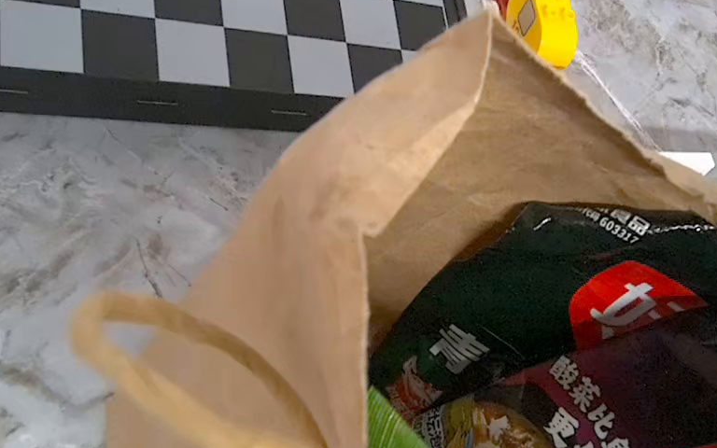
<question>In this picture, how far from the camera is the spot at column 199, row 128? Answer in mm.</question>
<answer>427 mm.</answer>
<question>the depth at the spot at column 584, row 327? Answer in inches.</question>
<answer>8.5 in.</answer>
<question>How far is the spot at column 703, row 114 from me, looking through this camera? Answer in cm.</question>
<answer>59.0 cm.</answer>
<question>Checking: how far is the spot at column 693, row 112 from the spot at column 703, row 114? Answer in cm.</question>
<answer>1.3 cm.</answer>
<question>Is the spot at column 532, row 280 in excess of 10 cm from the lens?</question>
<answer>Yep.</answer>
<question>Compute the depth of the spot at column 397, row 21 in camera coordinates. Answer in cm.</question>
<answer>46.1 cm.</answer>
